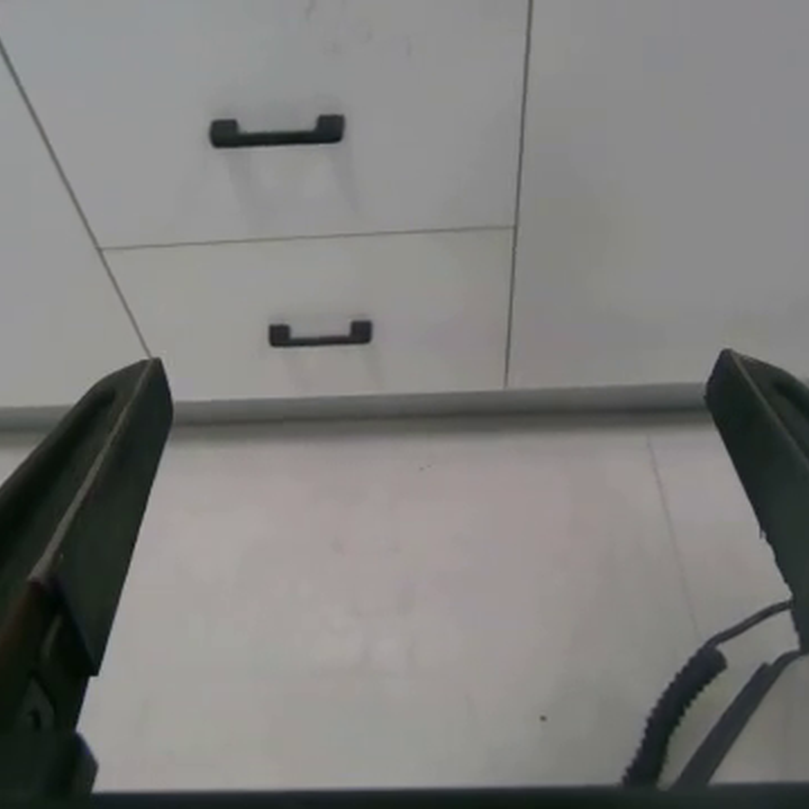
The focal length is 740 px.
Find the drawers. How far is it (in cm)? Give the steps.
Location: (324, 282)
Edges: (143, 326), (507, 308)
Span in the image = sqrt((507 - 143)^2 + (326 - 308)^2) = 364 px
Physical span: about 37.0 cm
Distance from the camera = focal length * physical span / span in the image = 740 * 37.0 / 364 = 75.2 cm
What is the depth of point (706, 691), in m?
0.719
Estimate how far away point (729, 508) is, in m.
0.834
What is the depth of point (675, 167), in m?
0.606
